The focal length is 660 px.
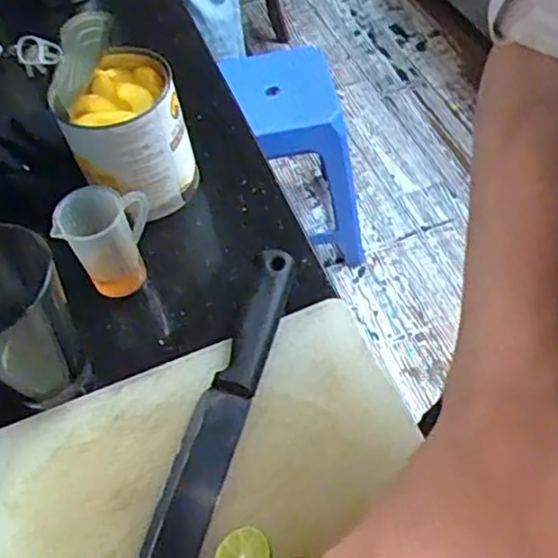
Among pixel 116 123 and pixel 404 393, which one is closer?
pixel 116 123

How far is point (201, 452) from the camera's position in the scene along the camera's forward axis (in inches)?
17.19

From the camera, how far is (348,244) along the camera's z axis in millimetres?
1544

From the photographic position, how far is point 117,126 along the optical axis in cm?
50.2

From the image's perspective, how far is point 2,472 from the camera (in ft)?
1.477

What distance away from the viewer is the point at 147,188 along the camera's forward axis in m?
0.555

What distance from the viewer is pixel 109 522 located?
1.400 ft

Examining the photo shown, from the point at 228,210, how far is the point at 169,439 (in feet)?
0.739

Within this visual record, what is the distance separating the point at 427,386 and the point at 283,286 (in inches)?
37.41

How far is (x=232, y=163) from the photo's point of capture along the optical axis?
0.627 m

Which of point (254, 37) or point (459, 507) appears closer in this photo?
point (459, 507)

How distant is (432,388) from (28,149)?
39.02 inches

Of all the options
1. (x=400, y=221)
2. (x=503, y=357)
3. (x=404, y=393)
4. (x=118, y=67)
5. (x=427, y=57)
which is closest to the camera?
(x=503, y=357)

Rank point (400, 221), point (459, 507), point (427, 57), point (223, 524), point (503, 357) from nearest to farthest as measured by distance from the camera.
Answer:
1. point (459, 507)
2. point (503, 357)
3. point (223, 524)
4. point (400, 221)
5. point (427, 57)

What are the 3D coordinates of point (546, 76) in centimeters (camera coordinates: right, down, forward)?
(12.0, -9.1, 29.2)

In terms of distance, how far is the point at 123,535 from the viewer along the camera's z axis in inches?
16.52

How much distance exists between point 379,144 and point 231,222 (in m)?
1.288

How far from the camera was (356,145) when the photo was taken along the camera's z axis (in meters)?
1.773

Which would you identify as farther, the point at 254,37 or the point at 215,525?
the point at 254,37

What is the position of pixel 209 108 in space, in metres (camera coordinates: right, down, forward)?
(-0.071, -0.174, 0.670)

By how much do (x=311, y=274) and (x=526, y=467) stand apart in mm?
355

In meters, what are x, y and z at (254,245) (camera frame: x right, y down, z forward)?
(-0.021, -0.029, 0.569)

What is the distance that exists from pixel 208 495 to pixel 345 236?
3.723 ft
